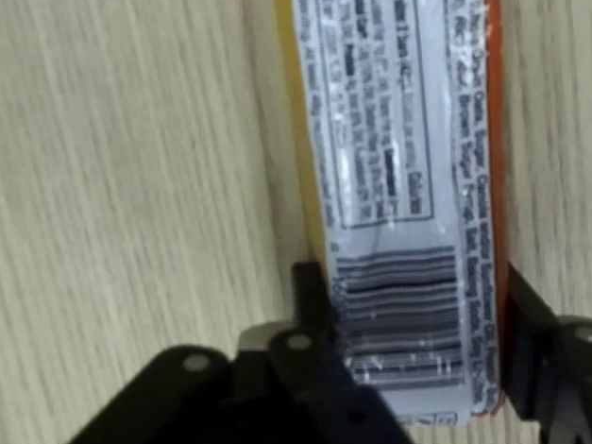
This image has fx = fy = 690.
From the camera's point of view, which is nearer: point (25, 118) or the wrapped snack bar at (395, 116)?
The wrapped snack bar at (395, 116) is closest.
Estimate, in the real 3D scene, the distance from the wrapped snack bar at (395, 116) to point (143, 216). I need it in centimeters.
approx 7.0 cm
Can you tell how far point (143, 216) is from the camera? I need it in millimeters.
Around 171 mm.
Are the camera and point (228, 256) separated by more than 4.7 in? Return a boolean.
True
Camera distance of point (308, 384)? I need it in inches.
Roughly 4.3 in.
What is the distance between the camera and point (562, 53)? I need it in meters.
I'd estimate 0.160 m.
